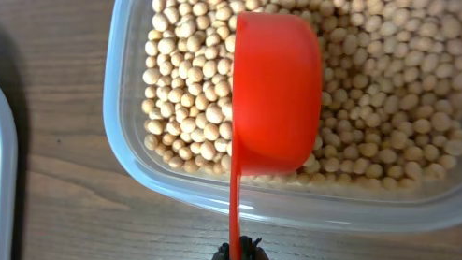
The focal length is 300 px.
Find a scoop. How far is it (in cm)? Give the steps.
Location: (277, 71)
Edges: (232, 143), (312, 145)
Apparent size = √((312 - 232)² + (145 - 143)²) = 80 px
Actual size ≈ 2.8 cm
Depth = focal length · actual size / apparent size = 300 · 2.8 / 80 = 10.5 cm
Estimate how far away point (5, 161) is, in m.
0.229
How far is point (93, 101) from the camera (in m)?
0.228
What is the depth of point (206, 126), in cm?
14.0
